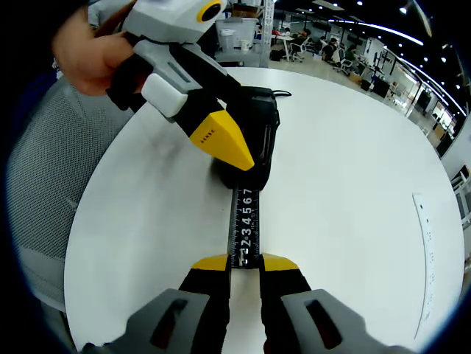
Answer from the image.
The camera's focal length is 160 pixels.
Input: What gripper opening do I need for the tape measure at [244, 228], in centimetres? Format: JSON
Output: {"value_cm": 2.3}
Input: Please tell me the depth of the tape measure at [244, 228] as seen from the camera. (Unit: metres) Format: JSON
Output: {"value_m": 0.118}
